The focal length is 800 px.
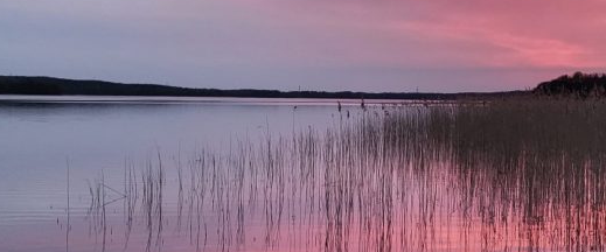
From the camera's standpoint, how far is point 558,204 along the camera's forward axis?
10111 millimetres

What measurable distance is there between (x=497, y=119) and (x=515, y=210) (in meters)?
8.15

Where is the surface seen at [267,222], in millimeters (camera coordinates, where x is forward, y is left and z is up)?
(9845, 405, -1162)

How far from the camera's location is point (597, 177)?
10801 mm

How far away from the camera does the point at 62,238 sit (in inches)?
356

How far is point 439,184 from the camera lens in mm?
12776

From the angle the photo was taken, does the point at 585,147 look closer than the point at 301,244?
No

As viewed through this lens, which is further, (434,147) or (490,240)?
(434,147)

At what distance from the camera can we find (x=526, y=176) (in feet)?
39.3

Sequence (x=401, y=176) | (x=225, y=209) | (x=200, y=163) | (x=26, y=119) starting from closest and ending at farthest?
(x=225, y=209)
(x=401, y=176)
(x=200, y=163)
(x=26, y=119)

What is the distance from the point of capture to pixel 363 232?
8848 millimetres

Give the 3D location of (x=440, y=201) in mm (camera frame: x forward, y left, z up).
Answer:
(11028, -1922, -1055)

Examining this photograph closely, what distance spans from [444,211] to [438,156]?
24.0 feet

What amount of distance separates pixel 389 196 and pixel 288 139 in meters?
13.5

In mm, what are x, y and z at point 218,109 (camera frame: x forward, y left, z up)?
(75419, 7604, 1592)

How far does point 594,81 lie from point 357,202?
1626 centimetres

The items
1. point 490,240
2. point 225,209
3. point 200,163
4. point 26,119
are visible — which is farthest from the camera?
point 26,119

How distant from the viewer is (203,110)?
2694 inches

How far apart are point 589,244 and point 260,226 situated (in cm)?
378

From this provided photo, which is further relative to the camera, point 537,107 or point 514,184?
point 537,107

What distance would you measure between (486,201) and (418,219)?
1.57m

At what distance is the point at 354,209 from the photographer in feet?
34.7

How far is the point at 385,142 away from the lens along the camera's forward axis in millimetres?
18206
